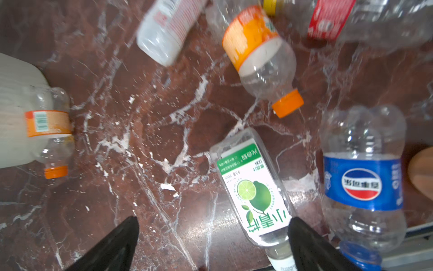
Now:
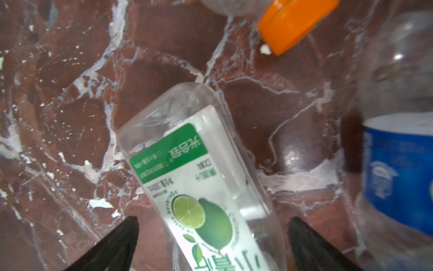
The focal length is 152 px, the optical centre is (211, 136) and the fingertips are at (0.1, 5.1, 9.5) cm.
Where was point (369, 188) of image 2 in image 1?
[325, 186]
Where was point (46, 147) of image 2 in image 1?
[143, 148]
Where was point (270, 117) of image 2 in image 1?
[277, 146]
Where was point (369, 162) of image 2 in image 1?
[324, 173]
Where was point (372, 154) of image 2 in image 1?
[325, 168]
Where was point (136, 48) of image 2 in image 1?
[208, 103]
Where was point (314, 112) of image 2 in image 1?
[301, 146]
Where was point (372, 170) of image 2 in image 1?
[325, 176]
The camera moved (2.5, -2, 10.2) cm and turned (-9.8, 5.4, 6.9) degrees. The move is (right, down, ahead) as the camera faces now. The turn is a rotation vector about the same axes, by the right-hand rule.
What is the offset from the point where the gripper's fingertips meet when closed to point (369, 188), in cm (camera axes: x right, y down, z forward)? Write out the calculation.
Match in image 1: (325, 186)
Lens distortion: small
With the camera's turn undone = (325, 186) rotated by (9.8, -5.4, -6.9) degrees = (304, 145)
Disparity in x = 304 − 369 = -65 px
Pixels from centre = 304 − 211 = 93 px
Depth = (focal length × move right − pixels from centre × move ahead) / disparity = (152 × 2.5 − 93 × 10.2) / (-65) = (380 − 948.6) / (-65) = -568.6 / (-65) = 8.7 cm
Right of the camera ≈ 9.0 cm
Down from the camera ≈ 2.8 cm
From the fingertips = (right, down, depth) − fingertips = (9.0, 2.8, 8.7) − (0.1, 5.1, 9.5) = (8.9, -2.3, -0.8) cm
Is that point where the fingertips would close? no
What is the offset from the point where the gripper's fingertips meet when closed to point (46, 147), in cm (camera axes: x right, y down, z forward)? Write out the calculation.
Match in image 1: (143, 148)
Lens distortion: small
With the camera's turn undone = (143, 148) rotated by (9.8, -5.4, -6.9) degrees = (126, 131)
Disparity in x = 126 − 46 = 80 px
Pixels from centre = 126 − 211 = -85 px
Depth = (focal length × move right − pixels from centre × move ahead) / disparity = (152 × 2.5 − (-85) × 10.2) / 80 = (380 − (-867)) / 80 = 1247 / 80 = 15.6 cm
Right of the camera = (x − centre x) × depth / focal length = (46 − 211) × 15.6 / 152 = -16.9 cm
Down from the camera = (y − centre y) × depth / focal length = (147 − 136) × 15.6 / 152 = 1.1 cm
From the fingertips = (right, down, depth) − fingertips = (-16.9, 1.1, 15.6) − (0.1, 5.1, 9.5) = (-17.0, -4.0, 6.1) cm
Is that point where the fingertips would close? no
